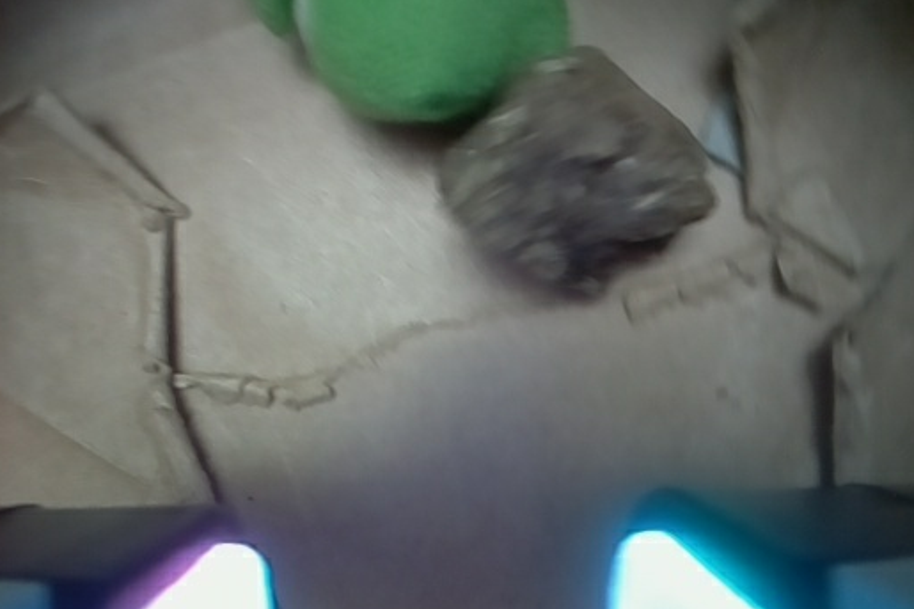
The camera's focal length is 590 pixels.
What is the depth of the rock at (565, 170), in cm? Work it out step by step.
Physical size ≈ 2.7 cm
Edges: (499, 105), (639, 244)
Size in pixels = sqrt((639 - 499)^2 + (244 - 105)^2) = 197 px
Depth = focal length * physical size / size in pixels = 590 * 2.7 / 197 = 8.1 cm
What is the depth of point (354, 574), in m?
0.104
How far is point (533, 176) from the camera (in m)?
0.079
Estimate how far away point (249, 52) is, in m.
0.101
